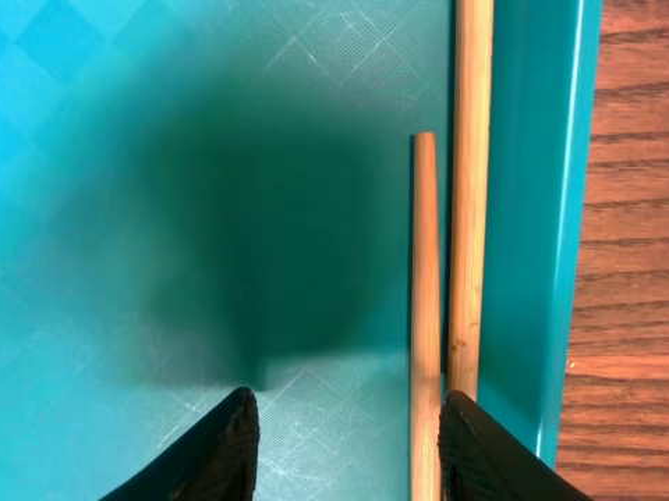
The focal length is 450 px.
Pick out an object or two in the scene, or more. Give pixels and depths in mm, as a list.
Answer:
- large teal plastic tray (71,139): 96 mm

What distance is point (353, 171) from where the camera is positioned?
0.099 m

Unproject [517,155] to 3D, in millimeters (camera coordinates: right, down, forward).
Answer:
(37, -19, 91)

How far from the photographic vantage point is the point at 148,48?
9.2cm

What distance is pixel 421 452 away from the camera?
0.362 ft

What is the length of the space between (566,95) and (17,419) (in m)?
0.139

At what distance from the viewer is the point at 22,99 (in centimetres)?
9.3

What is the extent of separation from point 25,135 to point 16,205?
0.050 feet

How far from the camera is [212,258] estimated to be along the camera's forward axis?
10.3 centimetres

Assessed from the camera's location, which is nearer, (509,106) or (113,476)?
(509,106)

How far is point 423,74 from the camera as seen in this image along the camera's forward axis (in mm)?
95

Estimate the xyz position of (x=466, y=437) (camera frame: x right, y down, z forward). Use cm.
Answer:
(2.2, 3.2, 7.5)

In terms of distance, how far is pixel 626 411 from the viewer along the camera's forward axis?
11.6cm

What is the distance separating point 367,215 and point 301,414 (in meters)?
0.052

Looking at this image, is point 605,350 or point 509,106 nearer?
point 509,106

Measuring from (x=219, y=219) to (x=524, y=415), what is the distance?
0.080 m

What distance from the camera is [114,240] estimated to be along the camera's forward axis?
0.330ft
